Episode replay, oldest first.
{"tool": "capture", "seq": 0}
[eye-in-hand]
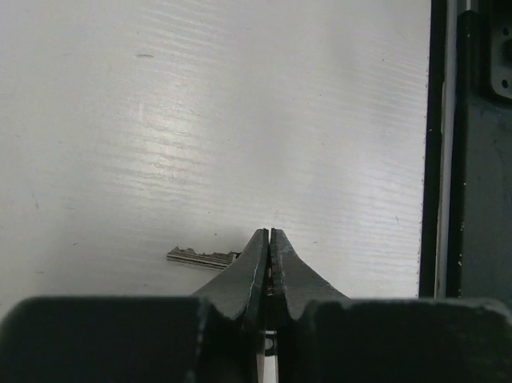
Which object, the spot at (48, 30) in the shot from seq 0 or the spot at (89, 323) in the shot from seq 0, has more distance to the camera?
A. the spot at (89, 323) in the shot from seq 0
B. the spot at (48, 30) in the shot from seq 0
B. the spot at (48, 30) in the shot from seq 0
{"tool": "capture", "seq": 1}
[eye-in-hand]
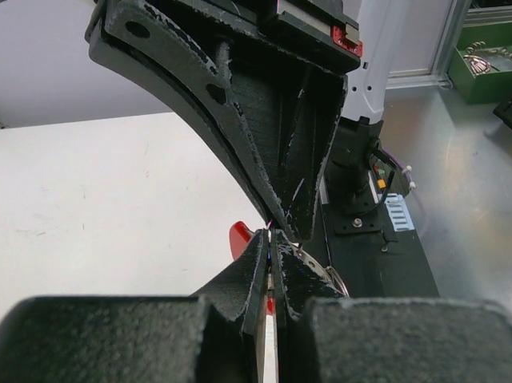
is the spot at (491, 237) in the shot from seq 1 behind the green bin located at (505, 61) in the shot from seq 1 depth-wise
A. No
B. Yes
A. No
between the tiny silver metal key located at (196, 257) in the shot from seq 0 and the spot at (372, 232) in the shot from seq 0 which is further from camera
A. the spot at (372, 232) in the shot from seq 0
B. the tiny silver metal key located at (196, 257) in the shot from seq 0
A. the spot at (372, 232) in the shot from seq 0
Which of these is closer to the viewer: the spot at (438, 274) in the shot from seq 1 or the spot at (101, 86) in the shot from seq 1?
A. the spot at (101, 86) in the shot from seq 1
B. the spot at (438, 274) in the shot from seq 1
B. the spot at (438, 274) in the shot from seq 1
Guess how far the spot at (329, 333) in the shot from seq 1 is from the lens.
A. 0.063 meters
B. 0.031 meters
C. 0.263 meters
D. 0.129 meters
B. 0.031 meters
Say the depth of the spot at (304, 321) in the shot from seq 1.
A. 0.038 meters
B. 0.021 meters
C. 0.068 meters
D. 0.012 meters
A. 0.038 meters
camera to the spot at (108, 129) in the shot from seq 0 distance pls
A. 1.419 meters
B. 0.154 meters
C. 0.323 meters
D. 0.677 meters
B. 0.154 meters
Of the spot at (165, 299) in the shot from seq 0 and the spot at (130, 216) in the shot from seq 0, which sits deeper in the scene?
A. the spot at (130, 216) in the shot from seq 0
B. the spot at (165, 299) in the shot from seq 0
A. the spot at (130, 216) in the shot from seq 0
